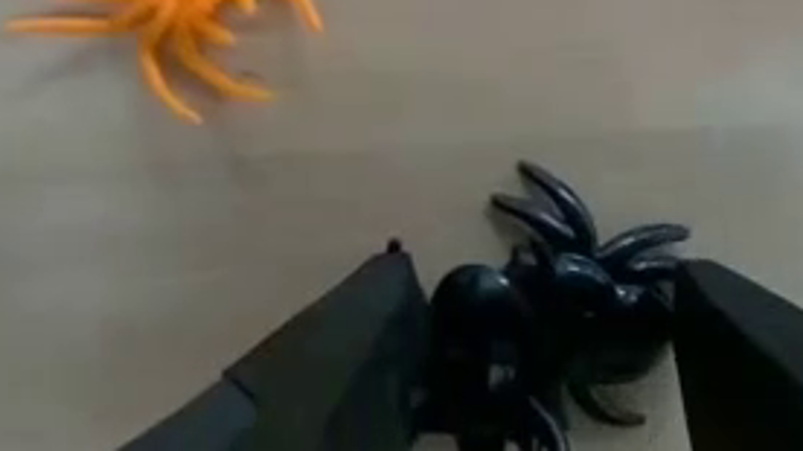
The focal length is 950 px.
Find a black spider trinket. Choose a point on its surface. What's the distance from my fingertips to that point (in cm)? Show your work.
Where the fingertips would meet: at (555, 309), depth ≈ 11.0 cm
Black spider trinket: at (557, 321), depth ≈ 10.3 cm
Ahead = object depth - fingertip depth = 10.3 - 11.0 = -0.7 cm
Right of the fingertips ≈ 0.0 cm
Down from the fingertips ≈ 0.0 cm
Total distance = √(ahead² + right² + down²) = √((-0.7)² + 0.0² + 0.0²) = 0.7 cm
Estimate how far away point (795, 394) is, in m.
0.07
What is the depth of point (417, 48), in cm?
10.2
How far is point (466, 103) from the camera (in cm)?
10.3
